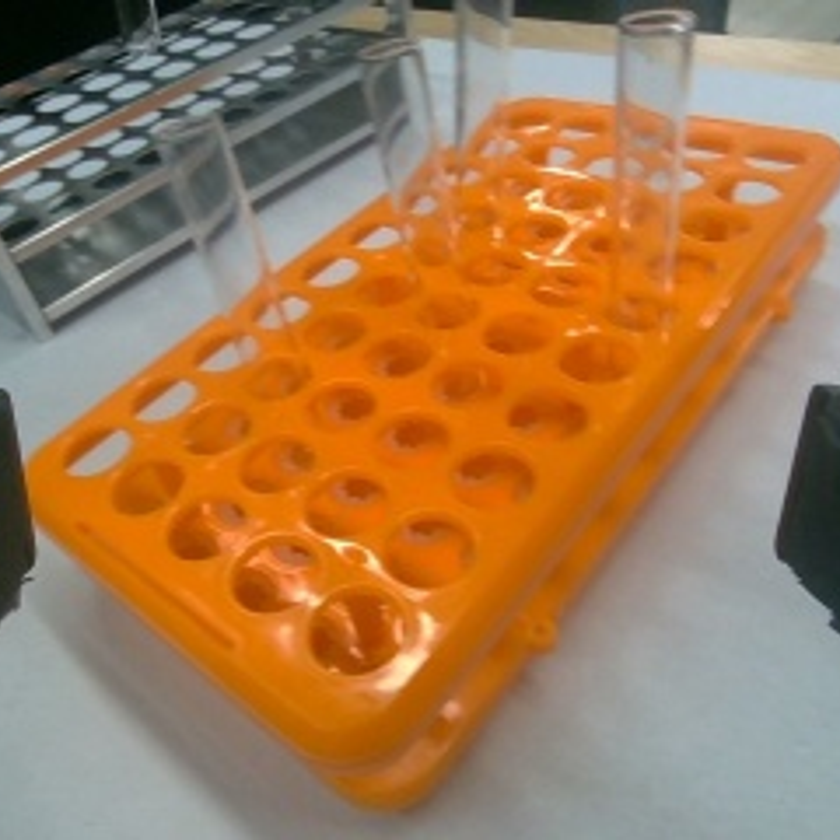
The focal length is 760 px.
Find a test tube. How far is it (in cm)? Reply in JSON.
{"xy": [642, 187], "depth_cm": 17.3}
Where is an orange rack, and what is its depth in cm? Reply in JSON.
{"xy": [348, 502], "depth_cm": 17.2}
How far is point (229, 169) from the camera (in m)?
0.170
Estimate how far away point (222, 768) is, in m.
0.178
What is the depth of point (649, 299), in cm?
19.0
